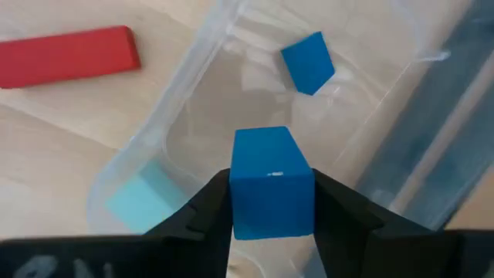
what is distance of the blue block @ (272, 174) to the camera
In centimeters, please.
8.3 cm.
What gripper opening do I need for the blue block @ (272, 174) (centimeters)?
2.8 cm.
